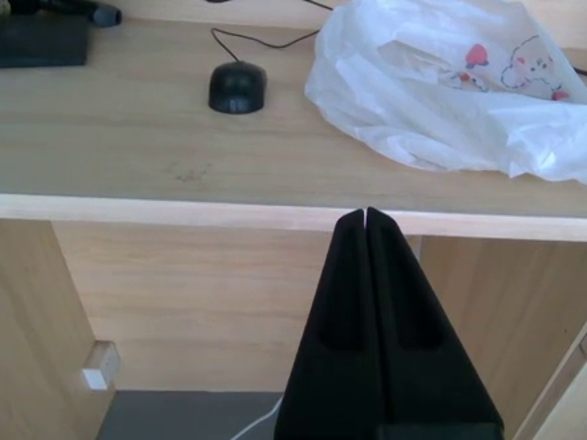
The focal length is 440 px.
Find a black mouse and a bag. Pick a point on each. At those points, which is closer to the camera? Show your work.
Black mouse: at (238, 79), depth ≈ 38.6 cm
Bag: at (438, 101), depth ≈ 28.6 cm
Comparison: 28.6 < 38.6
Answer: bag
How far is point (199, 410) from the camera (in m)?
1.128
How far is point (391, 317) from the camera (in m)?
0.077
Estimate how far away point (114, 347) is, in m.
1.056
